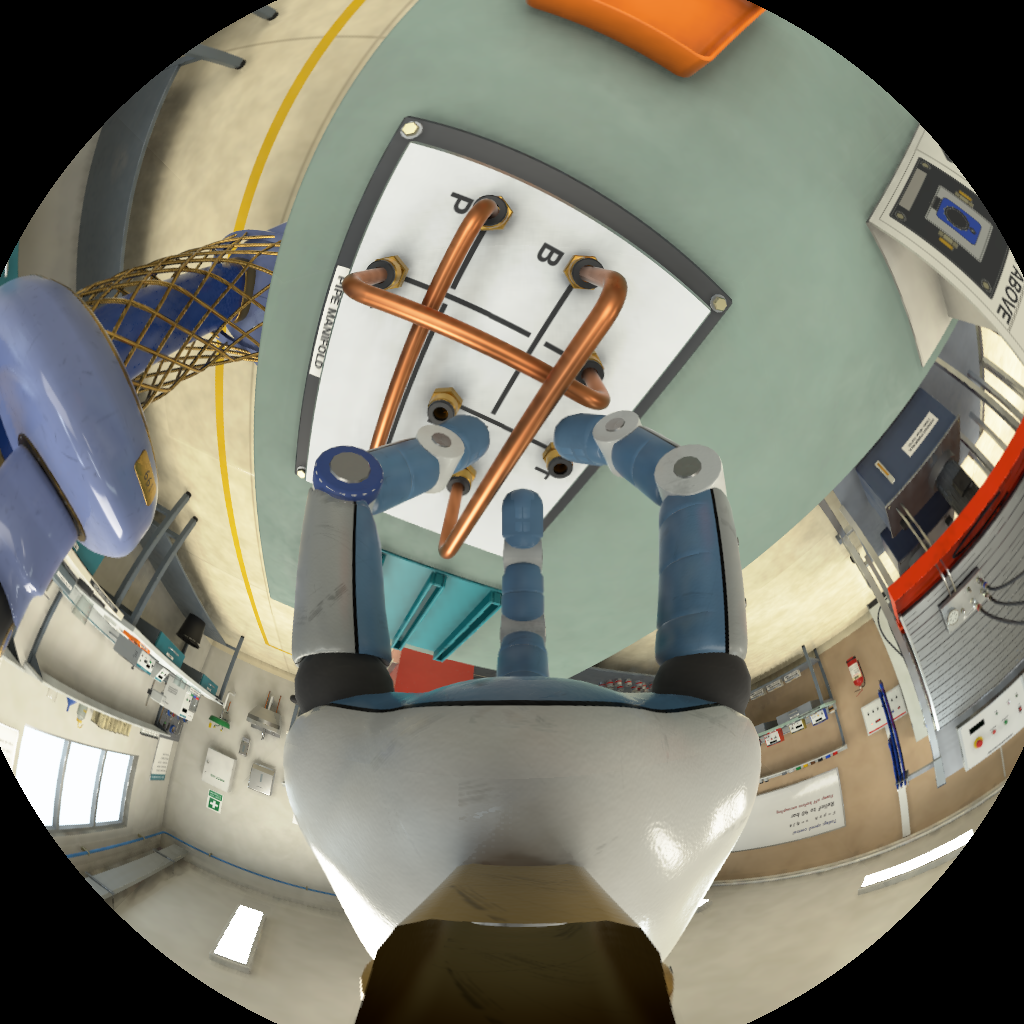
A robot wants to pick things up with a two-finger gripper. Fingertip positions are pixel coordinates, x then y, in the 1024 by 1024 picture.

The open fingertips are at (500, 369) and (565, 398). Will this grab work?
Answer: Yes

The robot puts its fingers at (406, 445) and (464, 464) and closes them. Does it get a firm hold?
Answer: No

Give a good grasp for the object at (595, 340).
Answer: [[484, 397], [547, 425]]

